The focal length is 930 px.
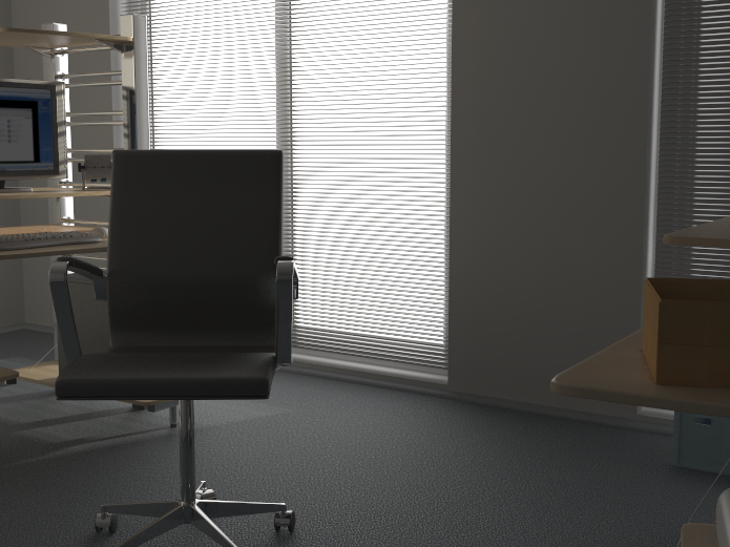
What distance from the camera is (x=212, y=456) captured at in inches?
126

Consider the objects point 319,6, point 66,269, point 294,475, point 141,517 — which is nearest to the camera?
point 66,269

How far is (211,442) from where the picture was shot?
335 cm

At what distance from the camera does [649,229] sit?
3.51 meters

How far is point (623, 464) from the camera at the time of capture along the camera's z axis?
123 inches

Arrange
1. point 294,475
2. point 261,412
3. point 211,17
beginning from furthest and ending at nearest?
point 211,17 > point 261,412 > point 294,475

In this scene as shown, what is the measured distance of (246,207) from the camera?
260 centimetres

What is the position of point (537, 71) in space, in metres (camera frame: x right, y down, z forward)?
(0.66, -0.78, 3.59)

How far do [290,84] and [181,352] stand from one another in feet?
6.82

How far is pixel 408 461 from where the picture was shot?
315cm

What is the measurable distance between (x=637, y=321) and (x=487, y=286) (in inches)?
24.2

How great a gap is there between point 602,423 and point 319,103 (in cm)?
194

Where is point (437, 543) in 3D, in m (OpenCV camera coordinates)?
(0.19, 0.72, 2.51)

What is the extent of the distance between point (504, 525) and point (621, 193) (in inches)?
56.1

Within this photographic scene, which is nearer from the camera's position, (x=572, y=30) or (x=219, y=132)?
(x=572, y=30)

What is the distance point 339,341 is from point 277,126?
108cm

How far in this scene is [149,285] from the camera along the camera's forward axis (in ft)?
8.40

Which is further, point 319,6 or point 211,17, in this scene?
point 211,17

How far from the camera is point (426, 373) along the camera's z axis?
13.7ft

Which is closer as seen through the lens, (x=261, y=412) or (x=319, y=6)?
(x=261, y=412)

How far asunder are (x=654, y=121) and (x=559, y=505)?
4.97ft

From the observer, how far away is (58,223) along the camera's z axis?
391 centimetres

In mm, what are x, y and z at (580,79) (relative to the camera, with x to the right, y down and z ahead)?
(809, -730, 3505)
